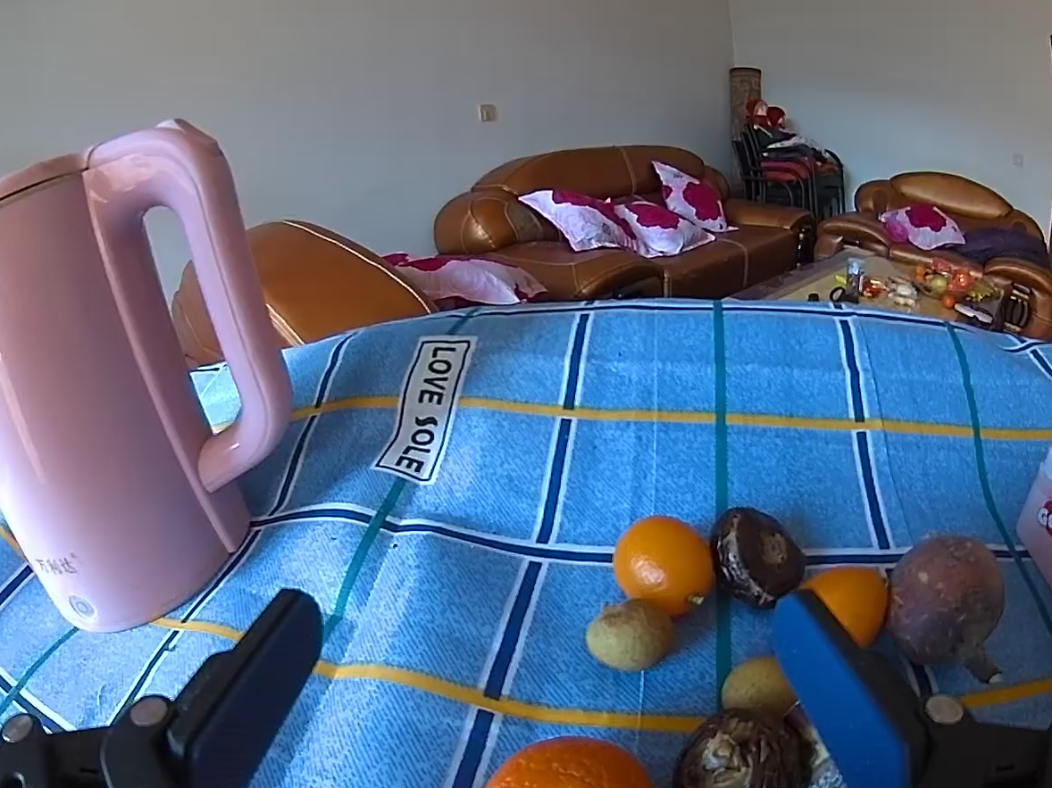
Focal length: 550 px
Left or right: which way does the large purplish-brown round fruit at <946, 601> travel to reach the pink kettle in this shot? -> left
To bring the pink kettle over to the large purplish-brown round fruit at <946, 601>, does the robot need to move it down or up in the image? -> down
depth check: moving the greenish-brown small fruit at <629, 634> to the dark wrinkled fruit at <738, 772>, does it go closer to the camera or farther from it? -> closer
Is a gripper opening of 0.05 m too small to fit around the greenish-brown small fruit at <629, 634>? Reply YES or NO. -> NO
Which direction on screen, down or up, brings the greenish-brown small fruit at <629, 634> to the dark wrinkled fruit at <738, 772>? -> down
